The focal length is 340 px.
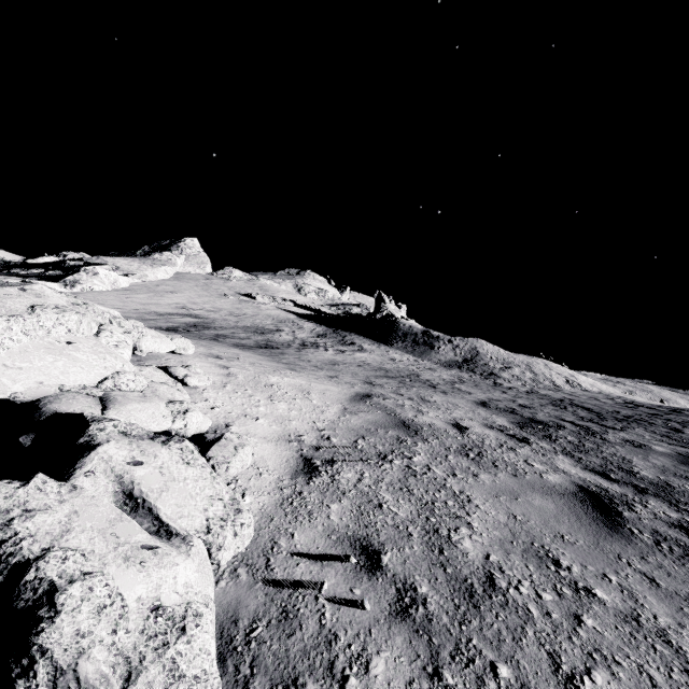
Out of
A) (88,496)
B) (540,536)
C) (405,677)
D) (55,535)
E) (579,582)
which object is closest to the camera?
(55,535)

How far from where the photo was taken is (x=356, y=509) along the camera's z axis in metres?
2.96

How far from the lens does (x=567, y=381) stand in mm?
24375

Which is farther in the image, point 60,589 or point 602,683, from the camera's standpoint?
point 602,683

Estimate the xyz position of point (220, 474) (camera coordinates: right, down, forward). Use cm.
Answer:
(-97, 101, 269)

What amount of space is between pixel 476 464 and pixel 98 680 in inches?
155

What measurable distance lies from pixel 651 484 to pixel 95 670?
6.03 m

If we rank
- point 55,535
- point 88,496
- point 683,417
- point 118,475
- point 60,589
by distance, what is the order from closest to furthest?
point 60,589 → point 55,535 → point 88,496 → point 118,475 → point 683,417

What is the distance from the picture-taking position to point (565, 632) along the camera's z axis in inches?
78.7

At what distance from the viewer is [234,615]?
1838 millimetres

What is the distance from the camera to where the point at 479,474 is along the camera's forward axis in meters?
4.00

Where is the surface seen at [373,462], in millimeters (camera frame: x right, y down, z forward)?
(327, 1352, 3951)

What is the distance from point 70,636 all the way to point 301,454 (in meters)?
2.65

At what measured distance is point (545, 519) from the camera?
3.20m

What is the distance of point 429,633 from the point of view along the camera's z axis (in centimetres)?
188

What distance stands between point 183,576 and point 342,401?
475 cm

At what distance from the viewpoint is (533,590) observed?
229cm

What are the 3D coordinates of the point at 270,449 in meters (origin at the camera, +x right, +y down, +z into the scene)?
(-0.80, 1.14, 3.73)

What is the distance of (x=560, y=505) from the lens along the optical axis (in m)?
3.51

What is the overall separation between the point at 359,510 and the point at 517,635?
1340mm

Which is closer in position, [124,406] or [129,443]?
[129,443]

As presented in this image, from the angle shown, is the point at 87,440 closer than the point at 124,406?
Yes

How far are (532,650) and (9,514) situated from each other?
2674 millimetres
